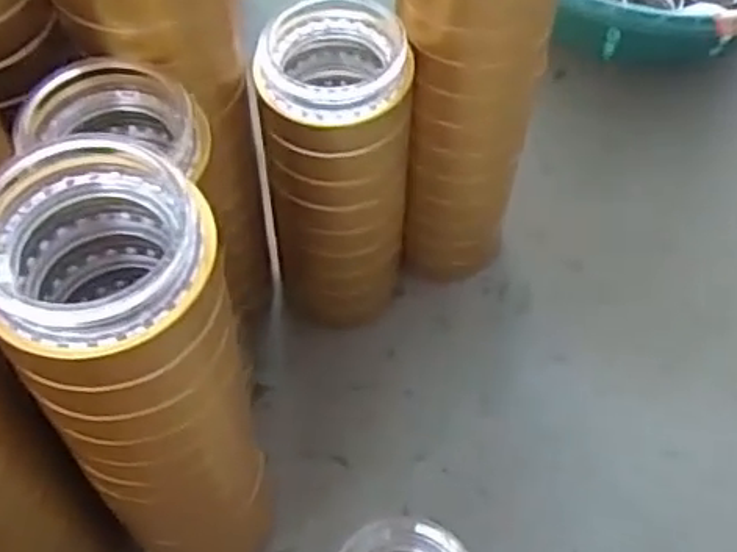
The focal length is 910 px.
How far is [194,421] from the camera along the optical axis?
29.3cm

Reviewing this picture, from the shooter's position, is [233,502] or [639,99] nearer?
[233,502]

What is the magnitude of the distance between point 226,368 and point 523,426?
0.840ft

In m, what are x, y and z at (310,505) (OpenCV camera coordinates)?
(-0.031, 0.121, 0.475)

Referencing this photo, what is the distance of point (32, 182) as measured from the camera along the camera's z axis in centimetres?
24.9

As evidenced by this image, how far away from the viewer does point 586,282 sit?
1.810ft

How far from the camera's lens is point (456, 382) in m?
0.52

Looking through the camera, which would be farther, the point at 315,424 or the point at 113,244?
the point at 315,424

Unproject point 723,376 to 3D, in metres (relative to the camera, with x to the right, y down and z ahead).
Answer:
(0.201, 0.057, 0.529)

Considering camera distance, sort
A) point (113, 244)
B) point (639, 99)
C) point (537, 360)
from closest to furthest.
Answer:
point (113, 244)
point (537, 360)
point (639, 99)

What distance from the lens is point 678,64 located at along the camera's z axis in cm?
63.8

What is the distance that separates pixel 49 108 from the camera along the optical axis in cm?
30.8

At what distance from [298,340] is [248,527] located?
0.13 m

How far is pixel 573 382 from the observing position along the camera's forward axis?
519 millimetres

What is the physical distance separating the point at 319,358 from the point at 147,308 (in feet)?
0.94

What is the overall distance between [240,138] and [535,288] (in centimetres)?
21.6

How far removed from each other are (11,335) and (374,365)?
305mm

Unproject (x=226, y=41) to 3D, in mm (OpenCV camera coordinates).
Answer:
(-58, -95, 367)

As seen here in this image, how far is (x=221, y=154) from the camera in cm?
40.0

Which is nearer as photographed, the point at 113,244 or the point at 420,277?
the point at 113,244

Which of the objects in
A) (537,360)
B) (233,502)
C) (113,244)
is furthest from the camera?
(537,360)

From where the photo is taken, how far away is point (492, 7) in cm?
38.9

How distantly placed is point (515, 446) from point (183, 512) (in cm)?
20.2
